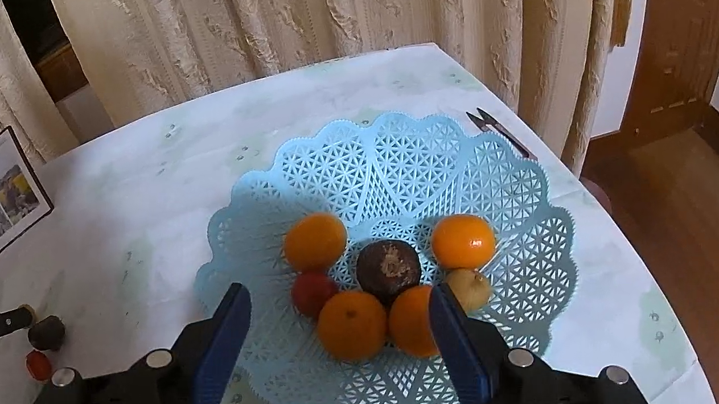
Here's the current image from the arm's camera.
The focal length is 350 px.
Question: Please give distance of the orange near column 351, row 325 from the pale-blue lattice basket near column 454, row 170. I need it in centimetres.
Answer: Approximately 13.6 cm.

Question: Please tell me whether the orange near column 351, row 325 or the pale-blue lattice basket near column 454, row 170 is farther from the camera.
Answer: It would be the pale-blue lattice basket.

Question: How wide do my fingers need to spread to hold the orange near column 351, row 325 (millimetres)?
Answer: I'd estimate 38 mm.

